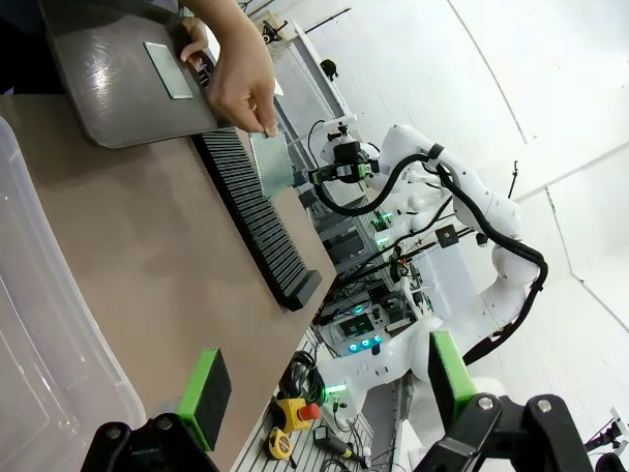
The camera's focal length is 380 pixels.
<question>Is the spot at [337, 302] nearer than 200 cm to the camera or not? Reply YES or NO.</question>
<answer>NO</answer>
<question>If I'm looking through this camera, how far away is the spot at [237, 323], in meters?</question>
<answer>0.626 m</answer>
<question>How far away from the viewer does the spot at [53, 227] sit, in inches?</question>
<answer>14.5 in</answer>
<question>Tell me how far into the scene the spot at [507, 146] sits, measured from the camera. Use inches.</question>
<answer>151.2 in</answer>
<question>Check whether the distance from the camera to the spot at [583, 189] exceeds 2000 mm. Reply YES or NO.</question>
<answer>YES</answer>
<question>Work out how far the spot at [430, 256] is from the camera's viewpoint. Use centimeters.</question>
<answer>261.4 cm</answer>
